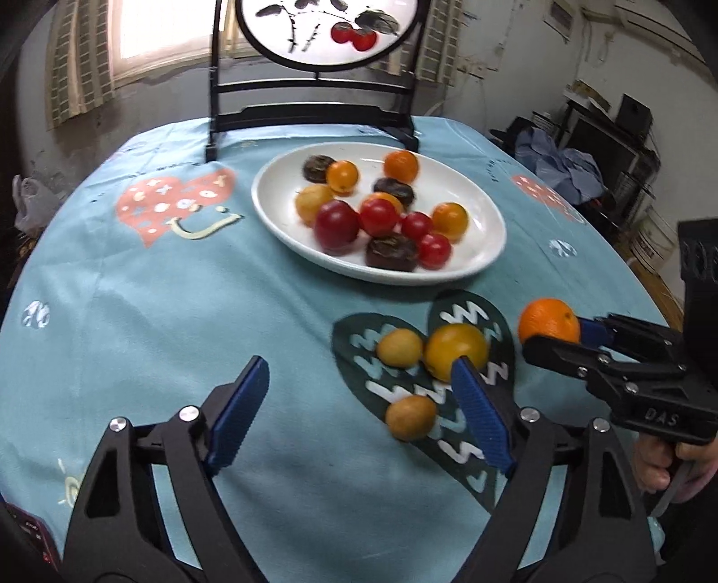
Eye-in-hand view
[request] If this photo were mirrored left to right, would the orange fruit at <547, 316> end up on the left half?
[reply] yes
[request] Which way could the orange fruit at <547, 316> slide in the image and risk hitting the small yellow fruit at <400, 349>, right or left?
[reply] left
